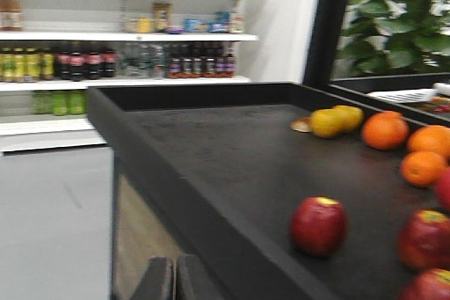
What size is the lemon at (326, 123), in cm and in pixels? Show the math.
Real size ≈ 7.3 cm
Edge pixels: (326, 109), (326, 137)
Apparent size = 137 − 109 = 28 px
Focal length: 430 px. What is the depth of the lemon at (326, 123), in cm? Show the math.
Depth = focal length × real size / apparent size = 430 × 7.3 / 28 = 112.1 cm
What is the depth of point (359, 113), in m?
1.184
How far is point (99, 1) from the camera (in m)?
2.932
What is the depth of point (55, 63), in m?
2.843
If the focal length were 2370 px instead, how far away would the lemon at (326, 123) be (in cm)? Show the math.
Depth = focal length × real size / apparent size = 2370 × 7.3 / 28 = 617.9 cm
